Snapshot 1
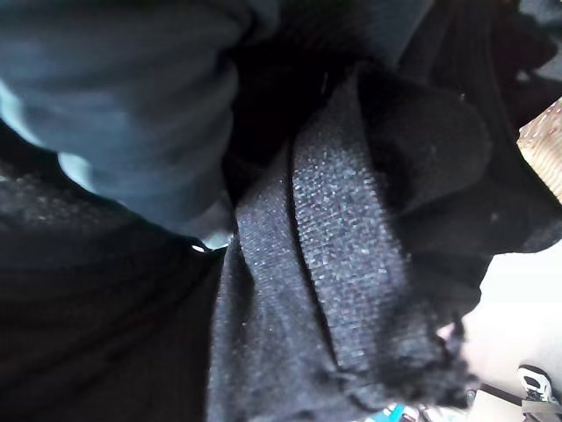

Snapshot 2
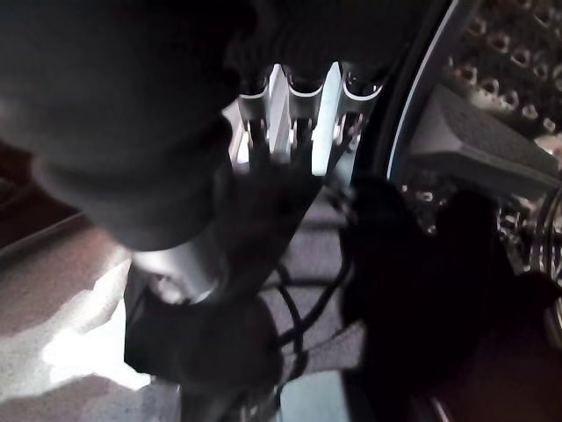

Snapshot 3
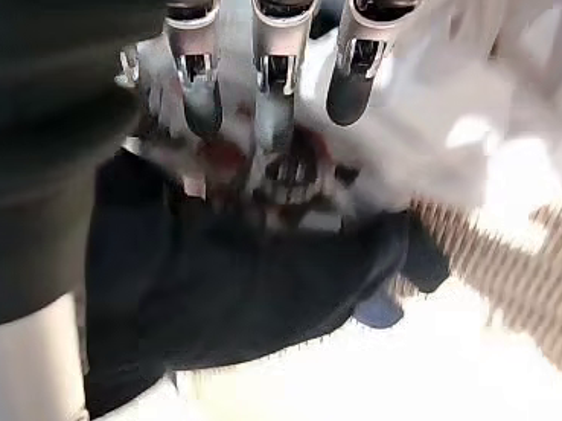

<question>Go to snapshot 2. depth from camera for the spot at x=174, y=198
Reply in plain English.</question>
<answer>From the lens, the spot at x=174, y=198 is about 0.066 m away.</answer>
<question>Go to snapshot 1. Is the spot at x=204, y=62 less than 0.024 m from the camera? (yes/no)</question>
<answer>No.</answer>
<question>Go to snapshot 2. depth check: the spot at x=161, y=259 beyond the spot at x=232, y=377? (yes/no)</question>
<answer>No.</answer>
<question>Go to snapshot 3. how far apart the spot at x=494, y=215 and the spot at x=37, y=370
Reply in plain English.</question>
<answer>distance from the spot at x=494, y=215 to the spot at x=37, y=370 is roughly 0.262 m</answer>
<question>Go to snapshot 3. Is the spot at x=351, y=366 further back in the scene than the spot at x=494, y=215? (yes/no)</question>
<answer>Yes.</answer>
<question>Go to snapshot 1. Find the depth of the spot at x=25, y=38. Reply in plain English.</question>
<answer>The camera depth at the spot at x=25, y=38 is 0.040 m.</answer>
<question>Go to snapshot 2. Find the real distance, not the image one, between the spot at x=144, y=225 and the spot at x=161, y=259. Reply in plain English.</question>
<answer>The 3D distance between the spot at x=144, y=225 and the spot at x=161, y=259 comes to 0.015 m.</answer>
